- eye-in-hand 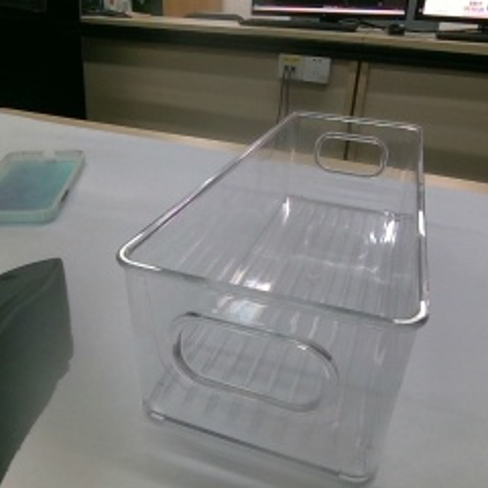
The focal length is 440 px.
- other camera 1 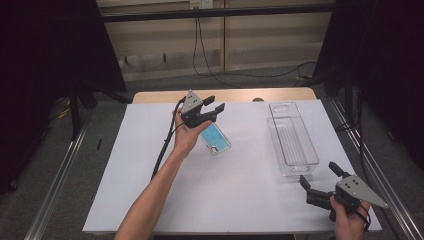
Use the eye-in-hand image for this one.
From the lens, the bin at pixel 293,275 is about 27.5 cm away.
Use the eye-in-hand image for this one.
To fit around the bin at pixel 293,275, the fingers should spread 10.1 cm.
